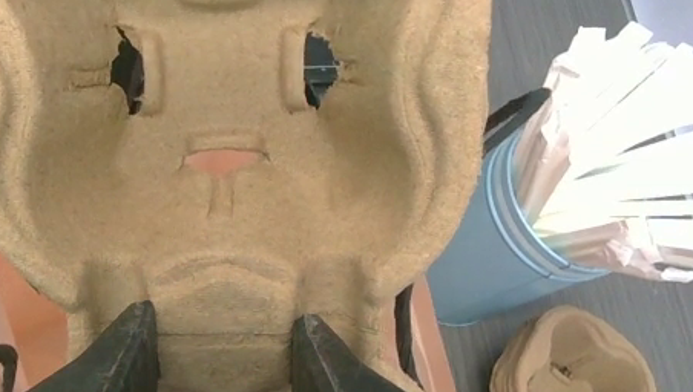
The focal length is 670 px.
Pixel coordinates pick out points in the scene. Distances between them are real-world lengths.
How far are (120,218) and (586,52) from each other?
0.32 metres

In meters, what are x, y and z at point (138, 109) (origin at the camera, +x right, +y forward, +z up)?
(-0.048, 0.150, 0.020)

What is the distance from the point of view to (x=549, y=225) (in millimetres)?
419

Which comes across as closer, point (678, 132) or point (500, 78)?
point (678, 132)

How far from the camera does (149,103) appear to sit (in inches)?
5.84

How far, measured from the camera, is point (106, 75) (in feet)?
0.47

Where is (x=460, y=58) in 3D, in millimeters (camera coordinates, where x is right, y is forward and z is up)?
(20, 126, 24)

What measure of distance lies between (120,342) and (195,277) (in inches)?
1.02

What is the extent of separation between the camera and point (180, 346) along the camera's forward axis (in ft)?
0.45

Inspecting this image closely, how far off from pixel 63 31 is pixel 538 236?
0.34m

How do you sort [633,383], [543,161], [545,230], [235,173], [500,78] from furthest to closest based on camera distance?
[500,78] → [633,383] → [545,230] → [543,161] → [235,173]

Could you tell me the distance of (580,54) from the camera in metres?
0.39

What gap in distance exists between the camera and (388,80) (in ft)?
0.43

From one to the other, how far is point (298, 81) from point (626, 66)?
0.32 meters

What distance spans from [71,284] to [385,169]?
70 mm

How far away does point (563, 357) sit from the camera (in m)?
0.53

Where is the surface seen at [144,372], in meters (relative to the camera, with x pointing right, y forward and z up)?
(-0.038, 0.118, -0.033)

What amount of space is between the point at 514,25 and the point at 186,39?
62.5 cm

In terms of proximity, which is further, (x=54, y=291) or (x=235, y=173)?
(x=235, y=173)

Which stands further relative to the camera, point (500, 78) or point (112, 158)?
point (500, 78)

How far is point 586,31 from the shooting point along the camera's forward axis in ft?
1.33

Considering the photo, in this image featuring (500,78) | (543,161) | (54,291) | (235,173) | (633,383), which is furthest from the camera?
(500,78)

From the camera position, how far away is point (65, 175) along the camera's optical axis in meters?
0.13
